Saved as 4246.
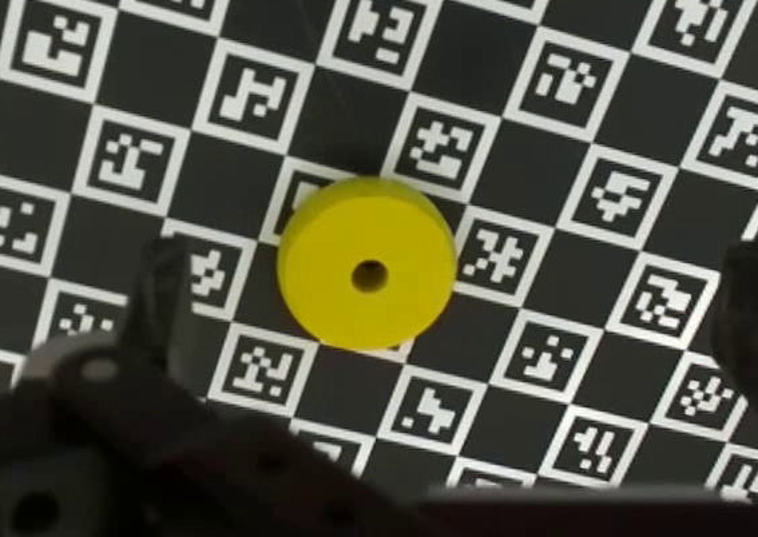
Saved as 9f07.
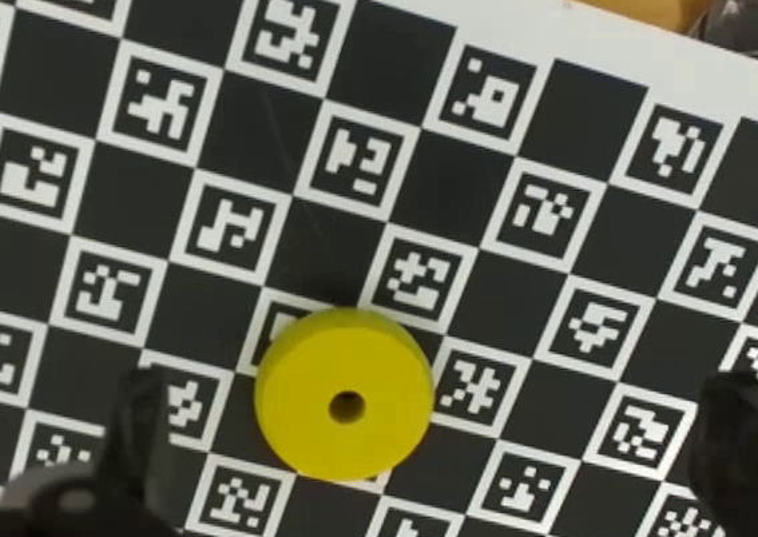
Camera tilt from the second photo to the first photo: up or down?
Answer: down
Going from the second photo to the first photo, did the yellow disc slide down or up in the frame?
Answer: up
